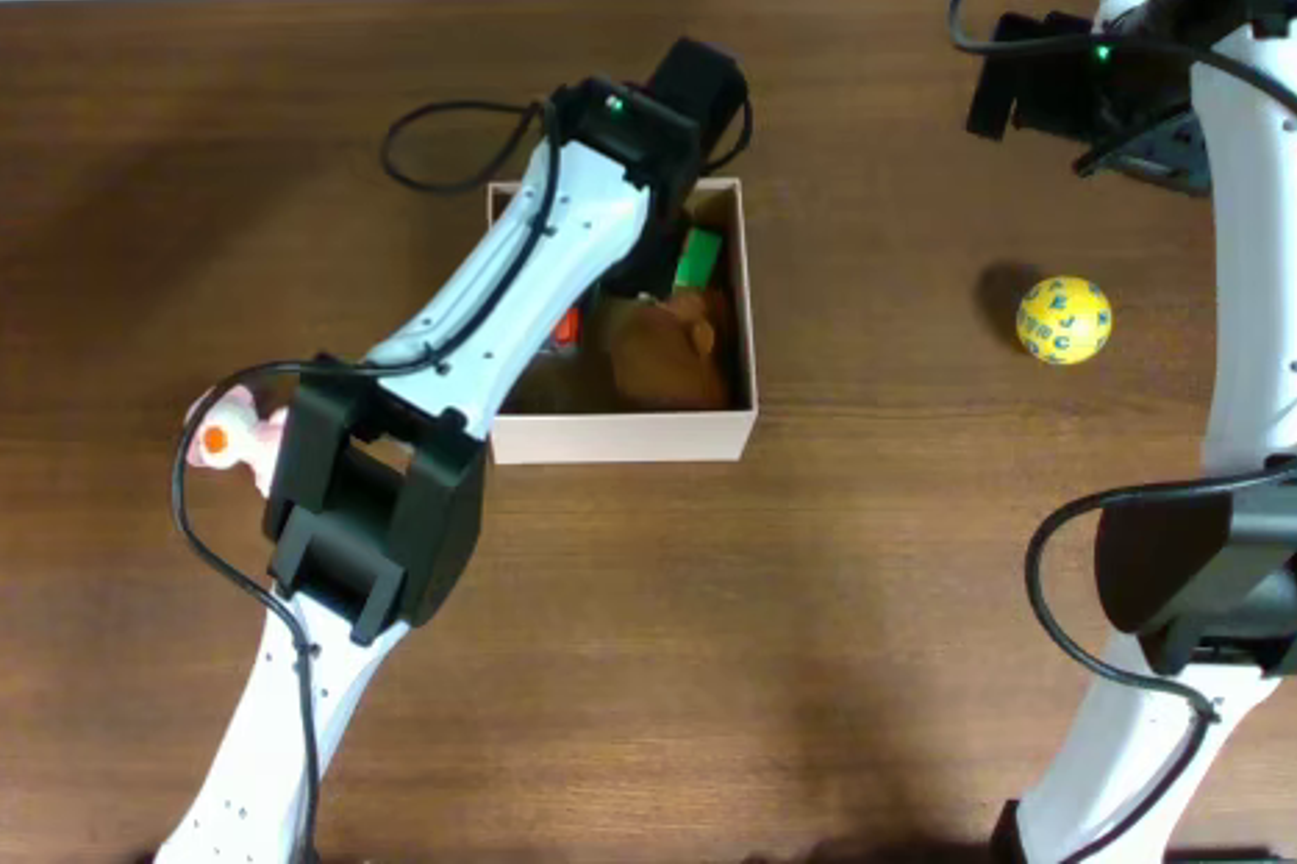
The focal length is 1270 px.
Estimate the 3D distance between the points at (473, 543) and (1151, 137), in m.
0.41
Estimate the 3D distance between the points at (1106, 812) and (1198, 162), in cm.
33.9
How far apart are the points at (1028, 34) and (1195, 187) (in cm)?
12.3
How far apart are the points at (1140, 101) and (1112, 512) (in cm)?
20.8
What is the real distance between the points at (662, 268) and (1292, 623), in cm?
43.4
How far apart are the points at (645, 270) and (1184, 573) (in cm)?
42.0
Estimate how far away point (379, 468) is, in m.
0.62
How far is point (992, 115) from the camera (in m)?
0.70
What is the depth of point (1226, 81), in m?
0.51
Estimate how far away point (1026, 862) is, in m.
0.69
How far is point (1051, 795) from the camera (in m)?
0.67
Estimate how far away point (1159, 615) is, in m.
0.52
